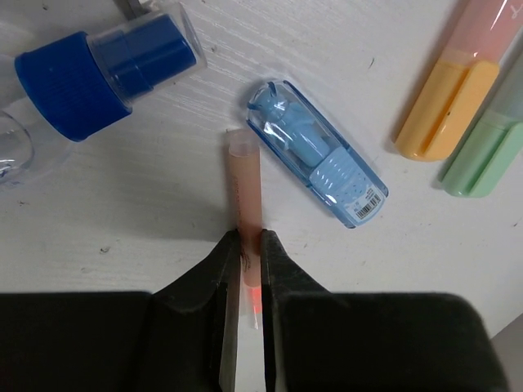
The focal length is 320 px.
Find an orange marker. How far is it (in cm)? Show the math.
Pixel: (448, 105)
Opposite edges: (435, 63), (488, 92)
Span in the image = √((488 − 435)² + (92 − 63)²) = 60 px
True span ≈ 2.3 cm
Distance from the camera = focal length × true span / span in the image = 320 × 2.3 / 60 = 12.3 cm
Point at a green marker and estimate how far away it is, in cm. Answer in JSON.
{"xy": [484, 155], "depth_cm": 15.2}
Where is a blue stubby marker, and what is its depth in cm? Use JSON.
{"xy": [315, 153], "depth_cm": 12.1}
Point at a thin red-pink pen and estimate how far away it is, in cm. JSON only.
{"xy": [244, 184], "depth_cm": 12.4}
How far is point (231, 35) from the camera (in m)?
0.099
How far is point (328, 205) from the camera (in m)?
0.140
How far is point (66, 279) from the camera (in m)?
0.135
